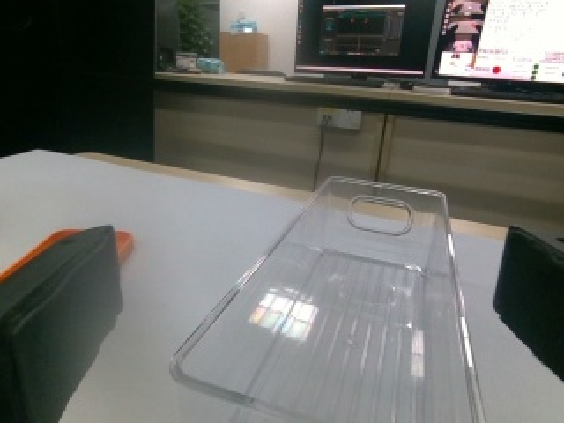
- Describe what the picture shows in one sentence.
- A clear plastic tray with a handle slot sits on a white table between two dark gripper fingers, with computer monitors on a desk in the background.
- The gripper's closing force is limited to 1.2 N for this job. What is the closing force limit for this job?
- 1.2 N
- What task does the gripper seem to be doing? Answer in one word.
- Grasping
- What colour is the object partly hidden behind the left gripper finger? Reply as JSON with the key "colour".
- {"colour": "orange"}
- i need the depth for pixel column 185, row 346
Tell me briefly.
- 0.136 m or so.
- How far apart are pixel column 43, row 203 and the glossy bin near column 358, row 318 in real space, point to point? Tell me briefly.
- About 0.375 m.
